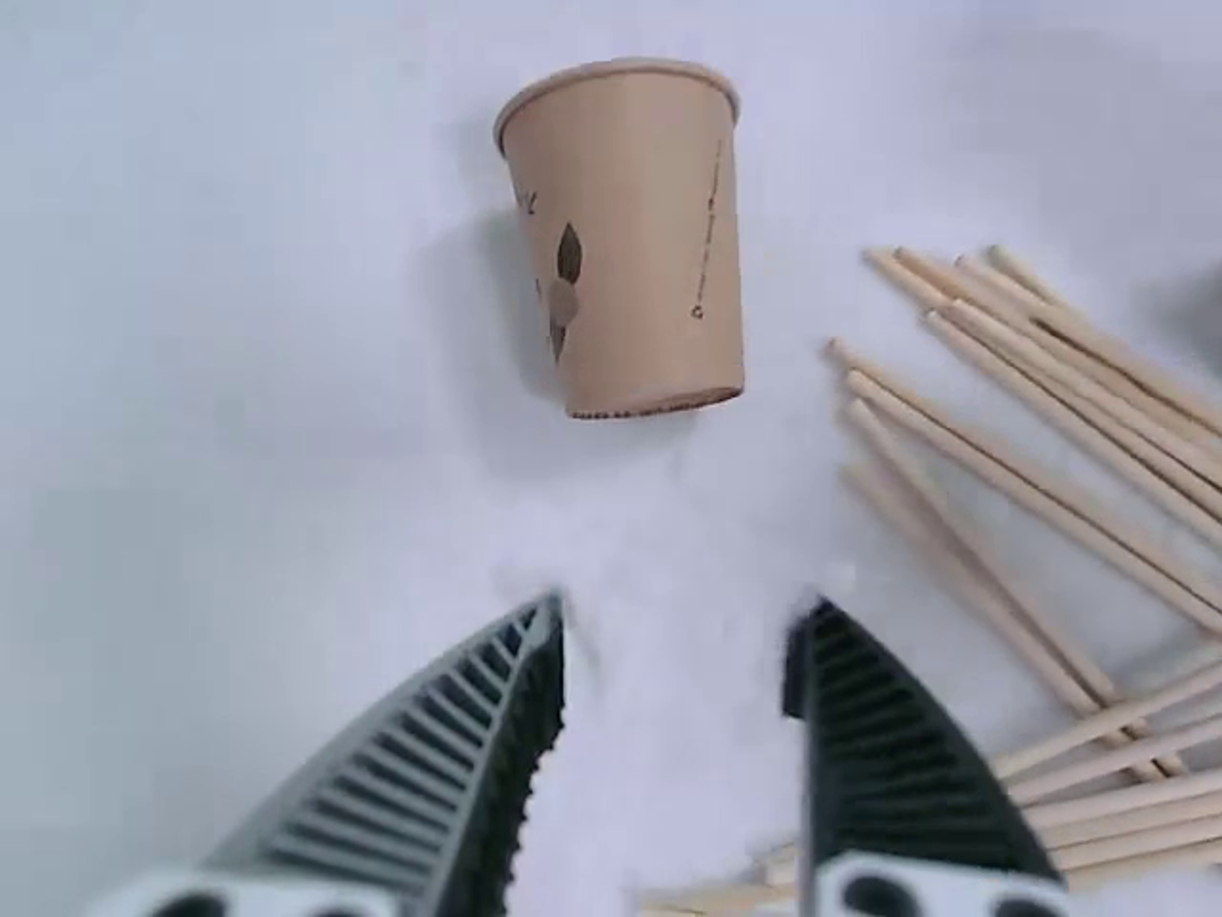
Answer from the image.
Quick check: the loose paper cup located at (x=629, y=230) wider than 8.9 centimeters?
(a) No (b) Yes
a
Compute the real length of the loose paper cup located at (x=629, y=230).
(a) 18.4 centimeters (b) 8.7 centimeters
b
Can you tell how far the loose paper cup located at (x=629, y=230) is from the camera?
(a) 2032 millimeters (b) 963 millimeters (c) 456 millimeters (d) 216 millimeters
d
